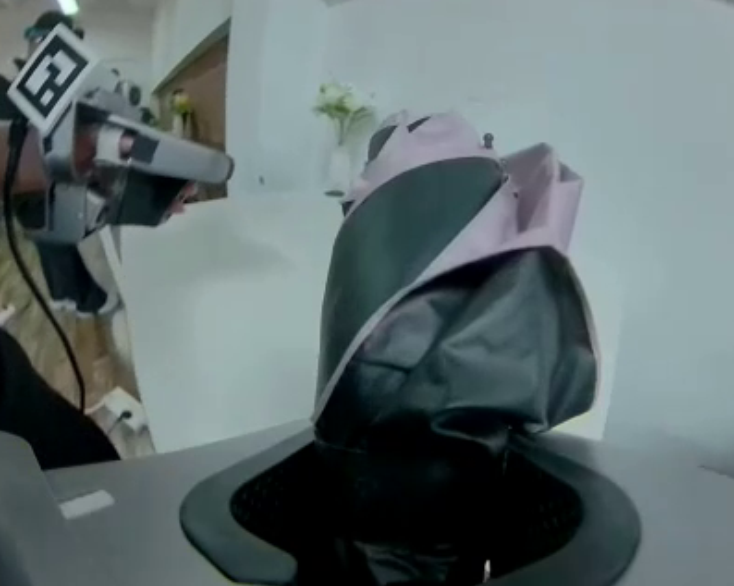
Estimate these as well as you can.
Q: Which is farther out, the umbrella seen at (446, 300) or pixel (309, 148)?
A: pixel (309, 148)
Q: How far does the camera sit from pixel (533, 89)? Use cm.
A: 36.8
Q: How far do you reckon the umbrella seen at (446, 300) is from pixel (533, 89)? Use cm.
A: 52.8
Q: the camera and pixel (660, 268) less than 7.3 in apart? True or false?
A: False.
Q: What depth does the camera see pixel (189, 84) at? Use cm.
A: 199.9
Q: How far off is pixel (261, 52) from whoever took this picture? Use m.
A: 0.640
